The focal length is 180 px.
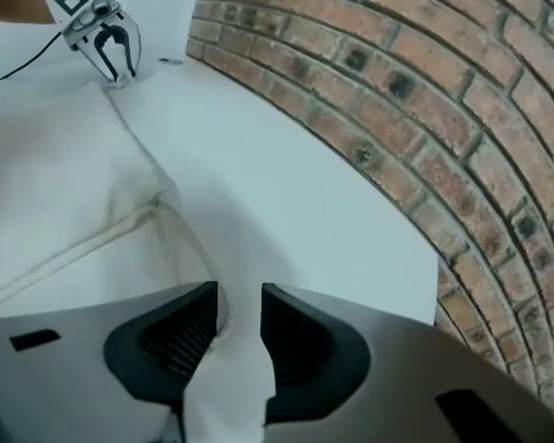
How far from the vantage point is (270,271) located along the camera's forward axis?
0.144 meters

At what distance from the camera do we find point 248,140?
234mm

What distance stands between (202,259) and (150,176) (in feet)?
0.237

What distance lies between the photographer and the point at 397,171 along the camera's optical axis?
0.892ft

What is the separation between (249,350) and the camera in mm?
108

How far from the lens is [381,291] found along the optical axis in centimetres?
18.2

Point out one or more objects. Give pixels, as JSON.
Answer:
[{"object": "bag", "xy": [25, 195]}]

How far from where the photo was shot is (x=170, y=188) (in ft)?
0.470

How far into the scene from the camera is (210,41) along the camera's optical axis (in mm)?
332

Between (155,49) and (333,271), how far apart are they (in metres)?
0.687

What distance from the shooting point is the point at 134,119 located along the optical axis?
16.8 cm

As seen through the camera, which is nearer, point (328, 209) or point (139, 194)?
point (139, 194)

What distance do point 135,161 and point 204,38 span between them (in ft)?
1.675

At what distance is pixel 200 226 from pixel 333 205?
0.157m

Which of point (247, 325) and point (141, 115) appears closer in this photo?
point (247, 325)

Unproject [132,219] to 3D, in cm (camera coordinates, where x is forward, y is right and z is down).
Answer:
(10.2, -9.6, 0.1)

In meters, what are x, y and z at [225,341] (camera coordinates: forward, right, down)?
(0.105, -0.029, 0.076)

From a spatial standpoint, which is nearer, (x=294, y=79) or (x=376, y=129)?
(x=376, y=129)
